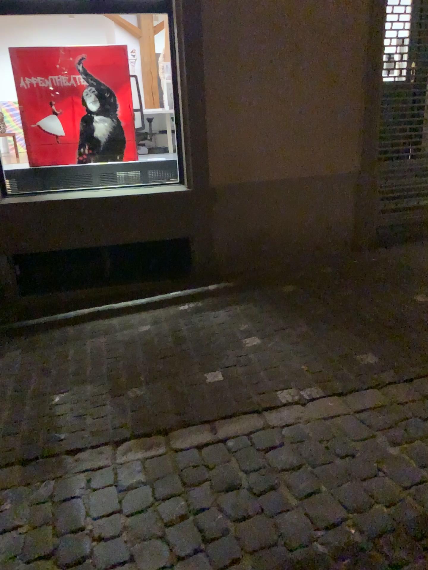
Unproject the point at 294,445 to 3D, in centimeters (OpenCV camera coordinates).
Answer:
(37, 75, 214)

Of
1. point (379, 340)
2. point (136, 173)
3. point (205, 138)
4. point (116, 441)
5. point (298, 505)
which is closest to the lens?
point (298, 505)

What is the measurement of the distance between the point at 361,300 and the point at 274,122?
5.27 ft

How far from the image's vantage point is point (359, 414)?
2.30 meters

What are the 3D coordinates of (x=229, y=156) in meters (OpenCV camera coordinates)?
(0.14, -1.01, 3.88)

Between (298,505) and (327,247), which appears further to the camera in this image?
(327,247)

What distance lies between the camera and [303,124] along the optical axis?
3928mm

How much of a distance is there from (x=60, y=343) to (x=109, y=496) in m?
1.56

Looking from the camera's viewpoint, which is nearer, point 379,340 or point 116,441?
point 116,441

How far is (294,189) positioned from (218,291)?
3.67ft

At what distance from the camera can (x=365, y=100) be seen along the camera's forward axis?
3.99m

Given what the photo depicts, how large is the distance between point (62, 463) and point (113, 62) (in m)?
3.06

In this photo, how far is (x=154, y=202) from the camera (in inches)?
152

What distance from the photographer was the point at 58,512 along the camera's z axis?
6.26 feet

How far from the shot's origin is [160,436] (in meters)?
2.29

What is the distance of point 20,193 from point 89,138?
726 mm

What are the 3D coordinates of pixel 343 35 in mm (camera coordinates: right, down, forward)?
(1045, -1954, 3795)

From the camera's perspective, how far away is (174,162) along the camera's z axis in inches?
162

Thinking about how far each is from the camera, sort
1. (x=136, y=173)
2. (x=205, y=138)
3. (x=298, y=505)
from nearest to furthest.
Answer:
(x=298, y=505), (x=205, y=138), (x=136, y=173)

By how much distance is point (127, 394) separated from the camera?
263 cm

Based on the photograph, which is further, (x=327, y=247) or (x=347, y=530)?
(x=327, y=247)

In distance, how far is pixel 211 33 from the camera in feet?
11.7

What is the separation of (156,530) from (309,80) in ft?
11.3
